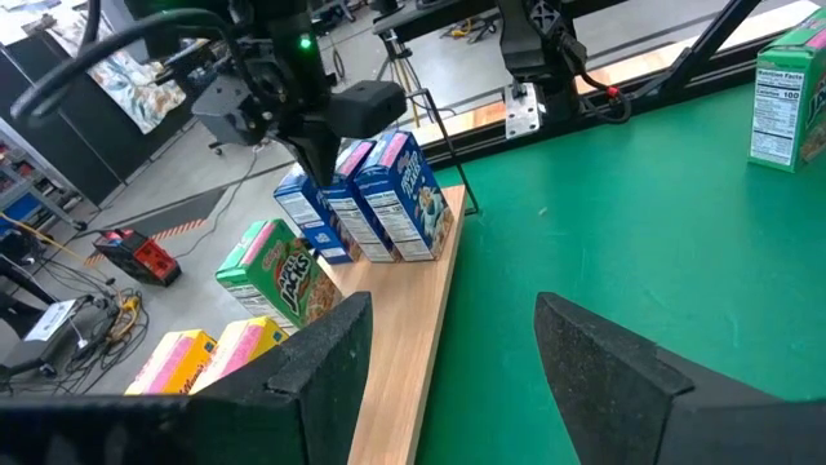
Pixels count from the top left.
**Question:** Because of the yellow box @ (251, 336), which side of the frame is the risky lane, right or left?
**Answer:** left

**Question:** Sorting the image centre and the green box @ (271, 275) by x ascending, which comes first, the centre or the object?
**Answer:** the object

